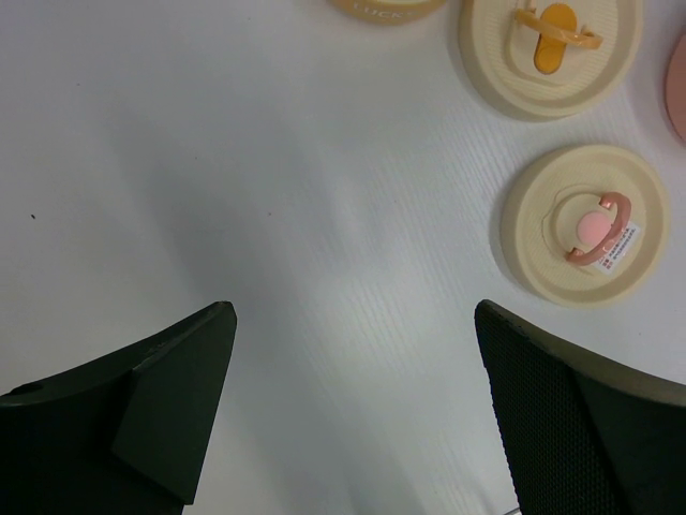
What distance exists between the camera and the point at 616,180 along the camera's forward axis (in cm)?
28.9

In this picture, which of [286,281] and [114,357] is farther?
[286,281]

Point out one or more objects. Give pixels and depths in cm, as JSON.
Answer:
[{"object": "pink handle", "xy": [621, 221], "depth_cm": 25.8}, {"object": "orange handle", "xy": [570, 37], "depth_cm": 24.4}]

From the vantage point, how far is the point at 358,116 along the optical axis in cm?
27.7

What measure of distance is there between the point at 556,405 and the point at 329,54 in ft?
0.820

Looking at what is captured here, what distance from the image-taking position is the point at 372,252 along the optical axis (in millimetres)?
292

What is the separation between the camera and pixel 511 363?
0.115 meters

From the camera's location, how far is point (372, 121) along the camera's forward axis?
0.279 meters

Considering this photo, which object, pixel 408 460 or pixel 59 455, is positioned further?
pixel 408 460

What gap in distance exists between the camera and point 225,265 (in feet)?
0.931

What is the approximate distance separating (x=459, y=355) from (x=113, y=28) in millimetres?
317

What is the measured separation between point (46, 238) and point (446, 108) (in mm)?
278

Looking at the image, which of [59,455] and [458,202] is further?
[458,202]

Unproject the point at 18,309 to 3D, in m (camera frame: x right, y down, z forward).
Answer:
(-0.219, 0.034, 0.275)

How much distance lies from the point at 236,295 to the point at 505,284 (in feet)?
0.632

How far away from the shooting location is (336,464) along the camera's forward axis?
31.5 centimetres

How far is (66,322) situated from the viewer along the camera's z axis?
11.00 inches

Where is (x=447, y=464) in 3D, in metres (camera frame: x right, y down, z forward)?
(0.077, 0.160, 0.325)
